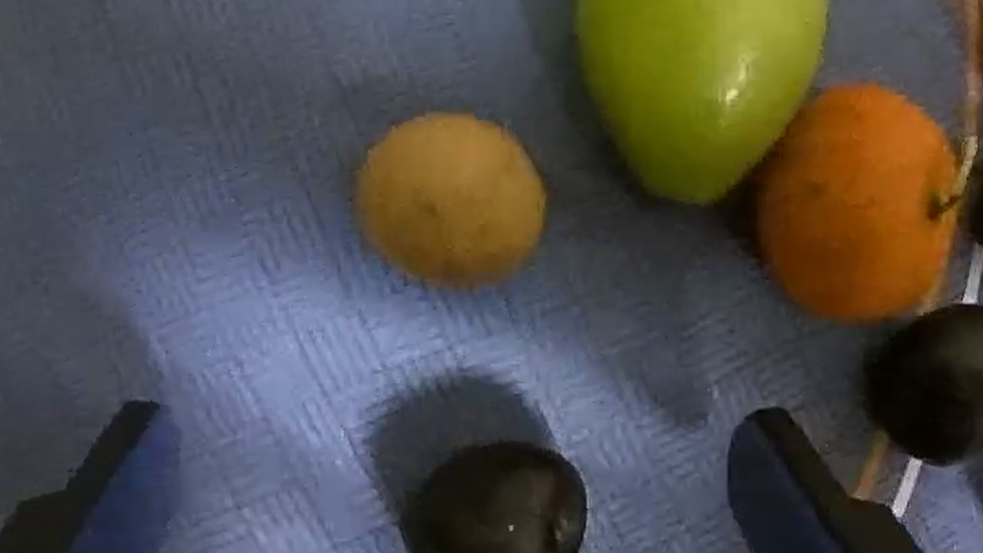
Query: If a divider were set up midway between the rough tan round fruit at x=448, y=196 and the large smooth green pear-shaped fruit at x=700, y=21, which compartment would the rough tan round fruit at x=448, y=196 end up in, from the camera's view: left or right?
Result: left
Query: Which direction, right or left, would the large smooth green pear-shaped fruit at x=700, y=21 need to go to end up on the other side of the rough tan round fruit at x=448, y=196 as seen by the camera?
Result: left
